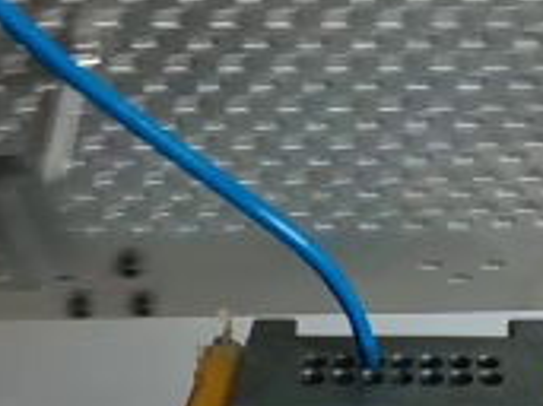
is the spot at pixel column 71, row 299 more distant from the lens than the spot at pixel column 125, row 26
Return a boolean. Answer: true
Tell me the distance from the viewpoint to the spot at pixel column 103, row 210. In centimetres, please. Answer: 43.1 cm
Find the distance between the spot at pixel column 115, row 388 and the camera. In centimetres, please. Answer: 57.3 cm
